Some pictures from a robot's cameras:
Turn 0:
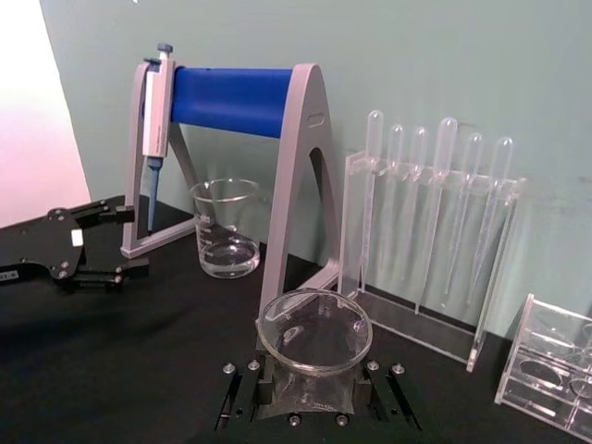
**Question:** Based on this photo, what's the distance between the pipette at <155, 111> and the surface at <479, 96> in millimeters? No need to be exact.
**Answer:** Approx. 360 millimetres

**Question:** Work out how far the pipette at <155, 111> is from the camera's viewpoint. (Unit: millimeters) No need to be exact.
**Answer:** Approx. 447 millimetres

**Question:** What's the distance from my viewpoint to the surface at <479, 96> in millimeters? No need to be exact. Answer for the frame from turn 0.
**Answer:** Approx. 334 millimetres

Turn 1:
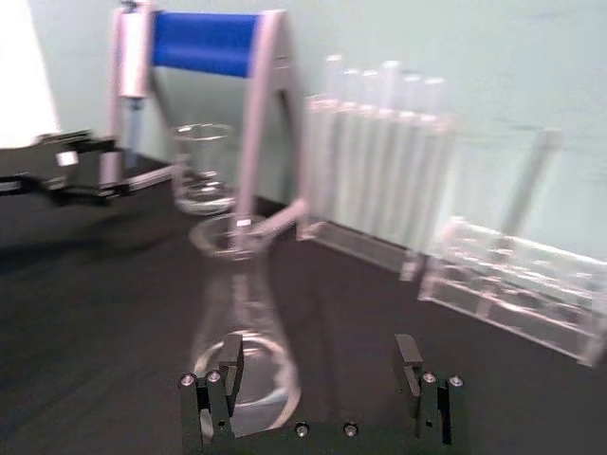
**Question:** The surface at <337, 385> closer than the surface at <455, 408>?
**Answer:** No

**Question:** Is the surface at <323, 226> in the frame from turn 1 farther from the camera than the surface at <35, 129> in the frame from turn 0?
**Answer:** No

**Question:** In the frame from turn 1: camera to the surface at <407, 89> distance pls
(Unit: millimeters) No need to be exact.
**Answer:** Approx. 421 millimetres

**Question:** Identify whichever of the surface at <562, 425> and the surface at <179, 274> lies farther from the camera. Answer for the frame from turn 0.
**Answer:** The surface at <179, 274>

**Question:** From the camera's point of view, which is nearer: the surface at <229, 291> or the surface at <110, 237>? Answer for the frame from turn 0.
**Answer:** The surface at <229, 291>

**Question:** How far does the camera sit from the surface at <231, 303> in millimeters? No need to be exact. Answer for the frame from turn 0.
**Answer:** Approx. 448 millimetres

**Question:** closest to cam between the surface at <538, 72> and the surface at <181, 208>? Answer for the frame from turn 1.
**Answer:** The surface at <538, 72>

